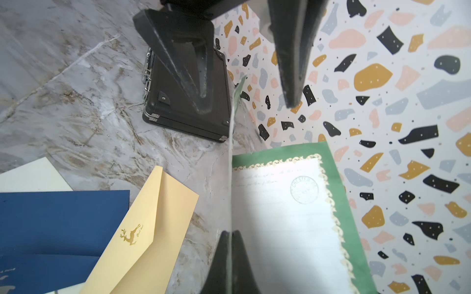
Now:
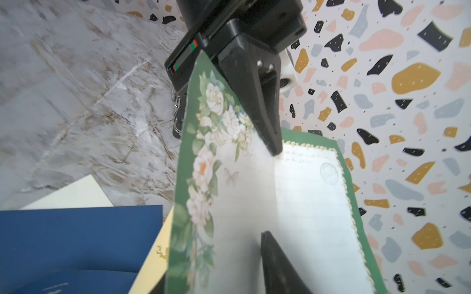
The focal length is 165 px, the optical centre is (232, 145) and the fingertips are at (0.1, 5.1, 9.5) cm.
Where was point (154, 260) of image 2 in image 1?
[117, 243]
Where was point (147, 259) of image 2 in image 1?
[110, 242]
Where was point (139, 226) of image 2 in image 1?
[102, 211]
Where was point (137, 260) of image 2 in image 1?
[100, 244]
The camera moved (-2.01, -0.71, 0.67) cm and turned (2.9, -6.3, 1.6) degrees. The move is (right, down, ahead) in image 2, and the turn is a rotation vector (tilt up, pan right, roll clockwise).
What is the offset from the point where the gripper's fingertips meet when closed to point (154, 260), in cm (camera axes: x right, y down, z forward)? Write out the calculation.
In image 1: (117, 243)
Lens distortion: small
With the camera's turn undone = (117, 243) rotated by (-2.9, 6.3, -1.6) degrees = (142, 250)
Shift in x = 142 − 154 = -12 px
Pixels from centre = 142 − 232 = -90 px
Depth = (focal length × move right − pixels from centre × move ahead) ÷ shift = (165 × (-2.01) − (-90) × 0.67) ÷ (-12) = (-331.65 − (-60.3)) ÷ (-12) = -271.35 ÷ (-12) = 22.6 cm
Right of the camera ≈ -10.7 cm
Down from the camera ≈ 14.6 cm
Offset = (right, down, depth) − fingertips = (-10.7, 14.6, 22.6) − (0.1, 5.1, 9.5) = (-10.8, 9.5, 13.1) cm
Between the fingers? no
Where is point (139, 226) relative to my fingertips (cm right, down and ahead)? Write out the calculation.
In image 1: (102, 211)
Lens distortion: small
With the camera's turn undone = (102, 211) rotated by (-2.9, 6.3, -1.6) degrees = (129, 219)
Shift in x = 129 − 139 = -10 px
Pixels from centre = 129 − 232 = -103 px
Depth = (focal length × move right − pixels from centre × move ahead) ÷ shift = (165 × (-2.01) − (-103) × 0.67) ÷ (-10) = (-331.65 − (-69.01)) ÷ (-10) = -262.64 ÷ (-10) = 26.3 cm
Right of the camera ≈ -14.8 cm
Down from the camera ≈ 12.0 cm
Offset = (right, down, depth) − fingertips = (-14.8, 12.0, 26.3) − (0.1, 5.1, 9.5) = (-14.9, 6.9, 16.8) cm
Between the fingers? no
